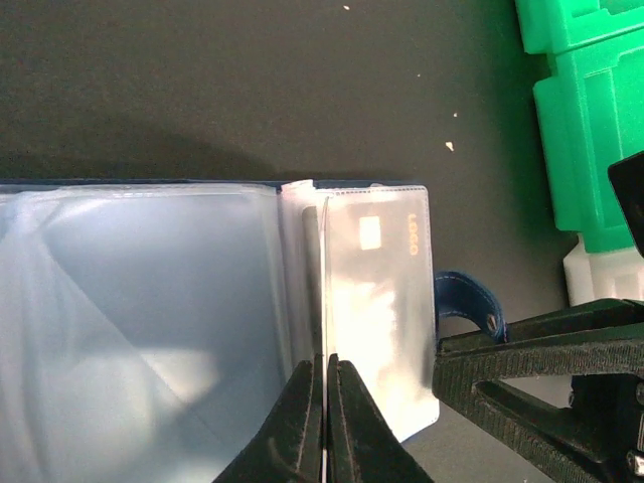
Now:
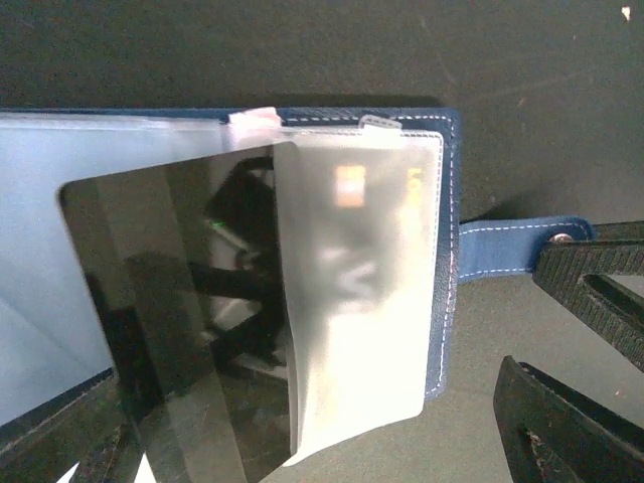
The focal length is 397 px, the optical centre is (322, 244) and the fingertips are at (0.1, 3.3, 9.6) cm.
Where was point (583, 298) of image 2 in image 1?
[480, 406]
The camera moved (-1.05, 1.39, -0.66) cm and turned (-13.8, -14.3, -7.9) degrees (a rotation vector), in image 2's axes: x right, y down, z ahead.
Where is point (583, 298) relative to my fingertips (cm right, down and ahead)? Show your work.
Match in image 1: (480, 406)
Lens distortion: small
With the camera's turn undone = (480, 406) rotated by (13.8, 14.3, 7.9) degrees = (572, 344)
Disparity in y = 344 - 298 = 46 px
Pixels from centre = 344 - 244 = 100 px
Depth = (focal length · move down - pixels from centre · move ahead) / disparity = (397 · 1.39 - 100 · (-0.66)) / 46 = (551.83 - (-66)) / 46 = 617.83 / 46 = 13.4 cm
Right of the camera = (x - centre x) · depth / focal length = (583 - 322) · 13.4 / 397 = 8.8 cm
Down from the camera = (y - centre y) · depth / focal length = (298 - 244) · 13.4 / 397 = 1.8 cm
Offset = (right, down, depth) - fingertips = (8.8, 1.8, 13.4) - (0.1, 3.3, 9.6) = (8.7, -1.5, 3.8) cm
Would the fingertips close on that exact spot? no
